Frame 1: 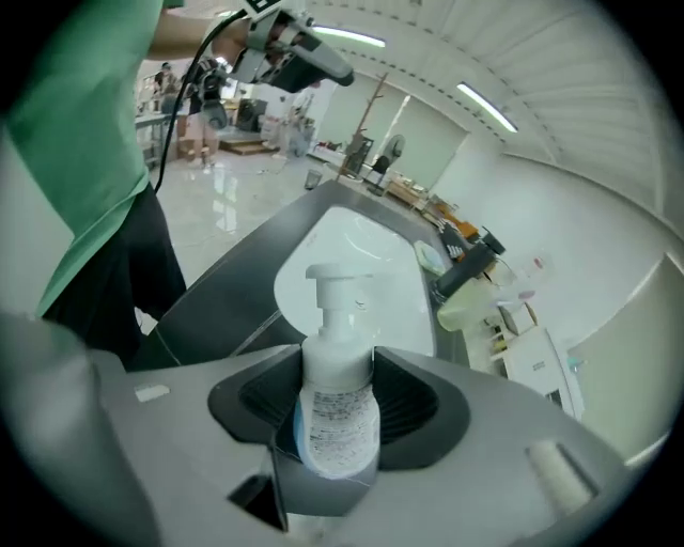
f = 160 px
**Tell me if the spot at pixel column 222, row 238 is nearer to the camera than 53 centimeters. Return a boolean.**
false

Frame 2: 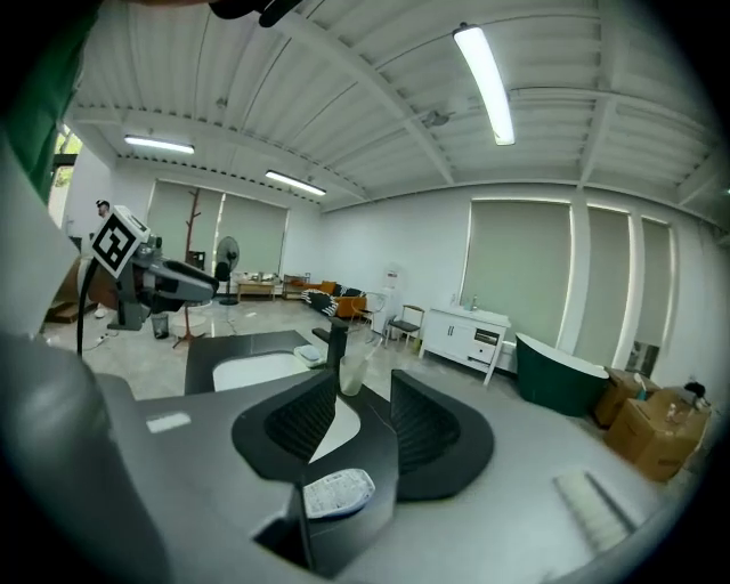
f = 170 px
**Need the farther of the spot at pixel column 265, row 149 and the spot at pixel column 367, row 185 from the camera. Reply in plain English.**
The spot at pixel column 367, row 185 lies farther out.

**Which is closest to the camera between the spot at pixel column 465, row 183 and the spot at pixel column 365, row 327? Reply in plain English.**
Should be the spot at pixel column 465, row 183.

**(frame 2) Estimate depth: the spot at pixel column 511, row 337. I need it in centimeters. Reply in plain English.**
The camera is 190.0 centimeters from the spot at pixel column 511, row 337.

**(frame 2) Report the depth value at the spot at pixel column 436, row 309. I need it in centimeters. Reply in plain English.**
The spot at pixel column 436, row 309 sits about 213.2 centimeters away.

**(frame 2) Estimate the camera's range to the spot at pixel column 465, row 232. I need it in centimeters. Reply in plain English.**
Approximately 236.7 centimeters.

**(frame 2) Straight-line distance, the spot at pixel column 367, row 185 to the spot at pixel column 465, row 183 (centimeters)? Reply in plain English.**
Around 188.1 centimeters, point to point.

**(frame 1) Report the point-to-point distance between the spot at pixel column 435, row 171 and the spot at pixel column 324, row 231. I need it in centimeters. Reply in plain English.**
About 450.6 centimeters, straight-line.

